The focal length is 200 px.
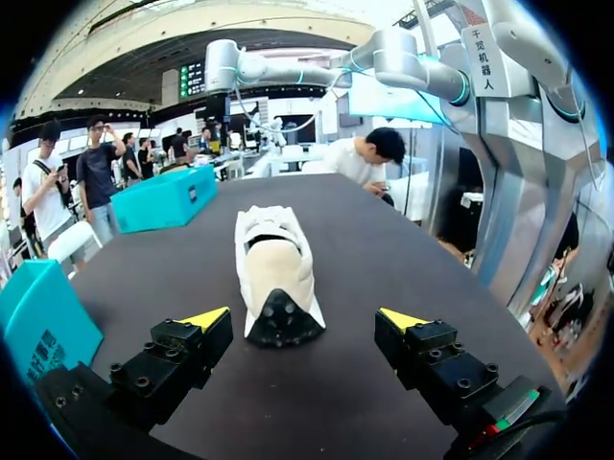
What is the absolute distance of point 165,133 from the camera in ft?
18.14

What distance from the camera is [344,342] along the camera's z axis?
0.21 m

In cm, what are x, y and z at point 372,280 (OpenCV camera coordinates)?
(10.7, 7.3, 30.5)

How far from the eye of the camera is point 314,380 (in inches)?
6.49

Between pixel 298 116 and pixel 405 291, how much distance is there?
736.7cm

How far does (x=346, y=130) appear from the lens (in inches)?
202.10

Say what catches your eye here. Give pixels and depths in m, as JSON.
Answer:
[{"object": "shoe", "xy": [275, 274], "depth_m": 0.170}]

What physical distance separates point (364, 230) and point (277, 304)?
343mm

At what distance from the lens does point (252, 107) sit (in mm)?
6390

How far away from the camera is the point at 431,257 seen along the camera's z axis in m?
0.35

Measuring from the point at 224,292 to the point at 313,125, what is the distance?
21.774 feet

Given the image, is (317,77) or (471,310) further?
(317,77)

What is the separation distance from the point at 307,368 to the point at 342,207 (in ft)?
1.62

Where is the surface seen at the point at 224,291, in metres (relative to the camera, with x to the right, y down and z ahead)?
(-0.123, 0.088, 0.287)

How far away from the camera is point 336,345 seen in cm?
20.4

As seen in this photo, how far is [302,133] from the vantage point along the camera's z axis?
19.143 ft

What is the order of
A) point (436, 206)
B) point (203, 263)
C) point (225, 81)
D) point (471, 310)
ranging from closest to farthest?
point (471, 310) → point (203, 263) → point (225, 81) → point (436, 206)

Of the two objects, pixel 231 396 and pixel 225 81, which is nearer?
pixel 231 396
